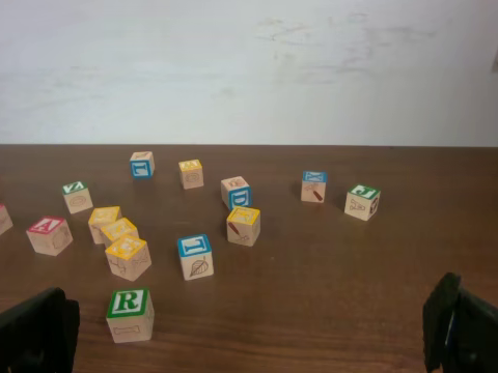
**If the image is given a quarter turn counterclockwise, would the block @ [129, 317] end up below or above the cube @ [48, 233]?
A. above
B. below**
A

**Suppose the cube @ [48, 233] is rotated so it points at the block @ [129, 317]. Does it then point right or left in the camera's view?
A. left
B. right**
B

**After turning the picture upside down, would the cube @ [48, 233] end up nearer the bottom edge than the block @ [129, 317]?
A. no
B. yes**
B

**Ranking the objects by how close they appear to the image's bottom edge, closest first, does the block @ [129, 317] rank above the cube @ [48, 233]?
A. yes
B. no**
A

